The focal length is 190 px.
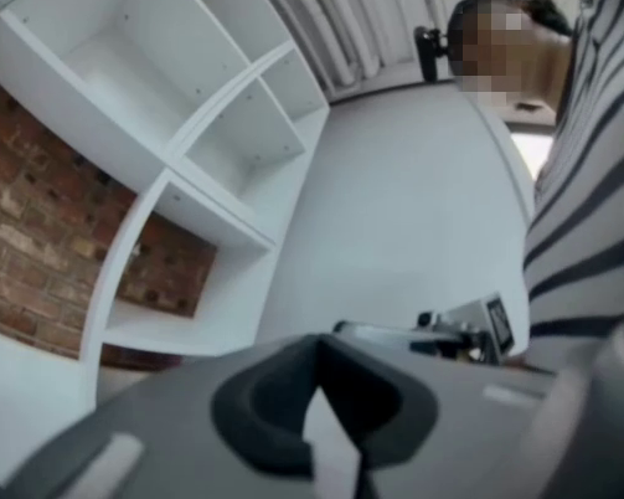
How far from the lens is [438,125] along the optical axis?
0.797 m

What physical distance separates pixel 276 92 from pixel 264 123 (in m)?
0.311

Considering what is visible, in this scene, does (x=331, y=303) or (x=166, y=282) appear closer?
(x=166, y=282)

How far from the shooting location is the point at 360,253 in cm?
71.2

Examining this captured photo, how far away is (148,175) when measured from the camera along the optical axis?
24.8cm

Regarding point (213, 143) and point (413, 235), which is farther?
point (413, 235)

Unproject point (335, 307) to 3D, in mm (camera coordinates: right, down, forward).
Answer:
(86, 213, 669)

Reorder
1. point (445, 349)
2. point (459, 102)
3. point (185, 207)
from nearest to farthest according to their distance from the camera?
point (445, 349) < point (185, 207) < point (459, 102)

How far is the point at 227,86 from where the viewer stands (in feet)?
0.917

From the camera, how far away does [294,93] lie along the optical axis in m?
0.608

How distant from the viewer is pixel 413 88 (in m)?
1.031

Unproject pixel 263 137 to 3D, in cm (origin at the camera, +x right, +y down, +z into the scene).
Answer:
(-15.1, -34.6, 51.4)

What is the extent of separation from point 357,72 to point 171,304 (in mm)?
1644

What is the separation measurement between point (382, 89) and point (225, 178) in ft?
4.939

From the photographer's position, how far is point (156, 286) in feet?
1.469

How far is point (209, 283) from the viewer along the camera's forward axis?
496mm

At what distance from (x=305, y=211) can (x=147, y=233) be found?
2.237 feet

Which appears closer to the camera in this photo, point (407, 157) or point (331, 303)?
point (331, 303)

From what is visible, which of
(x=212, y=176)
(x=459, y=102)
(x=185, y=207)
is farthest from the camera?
(x=459, y=102)

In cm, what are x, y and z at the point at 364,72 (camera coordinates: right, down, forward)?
(35.9, -123.2, 97.1)

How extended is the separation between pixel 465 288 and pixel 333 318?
0.463m

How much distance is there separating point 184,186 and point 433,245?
72.7cm

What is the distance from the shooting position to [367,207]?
2.571 ft
